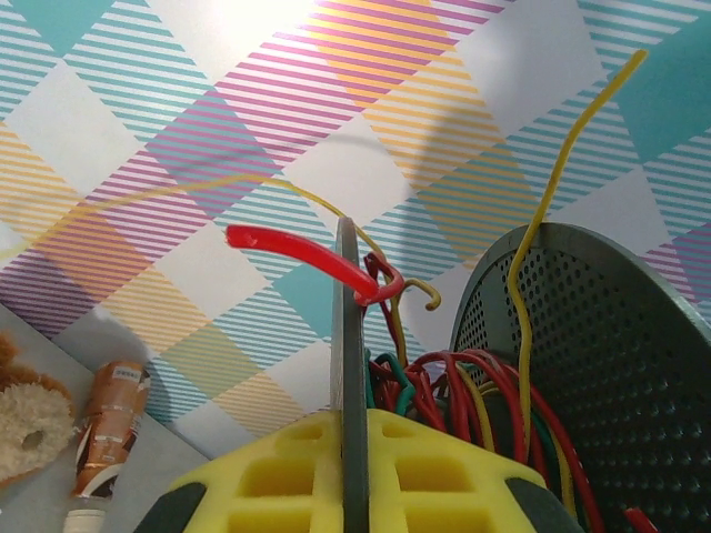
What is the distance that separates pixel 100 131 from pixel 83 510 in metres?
0.351

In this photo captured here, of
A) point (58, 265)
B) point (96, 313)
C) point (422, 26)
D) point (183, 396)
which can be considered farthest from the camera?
point (183, 396)

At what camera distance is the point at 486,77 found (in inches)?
13.59

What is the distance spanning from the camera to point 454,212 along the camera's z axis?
1.328ft

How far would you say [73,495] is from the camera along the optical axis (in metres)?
0.415

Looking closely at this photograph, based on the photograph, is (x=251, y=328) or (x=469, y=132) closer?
(x=469, y=132)

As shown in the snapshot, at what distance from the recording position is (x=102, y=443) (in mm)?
436

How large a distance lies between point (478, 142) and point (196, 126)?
9.56 inches

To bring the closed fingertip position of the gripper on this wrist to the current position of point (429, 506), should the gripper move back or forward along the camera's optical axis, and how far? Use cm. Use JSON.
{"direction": "back", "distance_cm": 3.5}

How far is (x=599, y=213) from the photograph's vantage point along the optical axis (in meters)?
0.399

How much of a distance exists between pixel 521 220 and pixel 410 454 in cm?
37.4

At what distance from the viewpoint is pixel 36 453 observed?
1.151ft

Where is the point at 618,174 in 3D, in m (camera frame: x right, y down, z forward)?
(0.236, -0.082, 0.380)

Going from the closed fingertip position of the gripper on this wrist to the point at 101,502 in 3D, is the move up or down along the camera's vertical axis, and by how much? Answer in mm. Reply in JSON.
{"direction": "down", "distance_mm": 193}

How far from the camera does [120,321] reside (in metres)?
0.487

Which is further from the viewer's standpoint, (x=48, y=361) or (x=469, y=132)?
(x=48, y=361)

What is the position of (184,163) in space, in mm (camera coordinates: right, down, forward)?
(-148, -94, 392)

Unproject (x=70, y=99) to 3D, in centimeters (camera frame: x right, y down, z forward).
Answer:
(-23.7, -14.4, 36.8)

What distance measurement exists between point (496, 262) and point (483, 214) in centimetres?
24.4

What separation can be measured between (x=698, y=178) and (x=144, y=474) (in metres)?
0.643

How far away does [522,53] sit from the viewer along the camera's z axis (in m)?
0.336

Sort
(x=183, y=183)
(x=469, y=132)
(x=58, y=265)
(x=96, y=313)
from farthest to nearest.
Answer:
(x=96, y=313), (x=58, y=265), (x=183, y=183), (x=469, y=132)

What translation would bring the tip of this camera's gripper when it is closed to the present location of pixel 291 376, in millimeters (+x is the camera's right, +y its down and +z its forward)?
(-69, 94, 426)

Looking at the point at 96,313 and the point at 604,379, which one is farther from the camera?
the point at 96,313

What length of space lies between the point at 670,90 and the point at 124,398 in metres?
0.583

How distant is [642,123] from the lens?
1.172 ft

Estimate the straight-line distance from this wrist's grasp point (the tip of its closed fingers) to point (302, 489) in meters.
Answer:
0.023
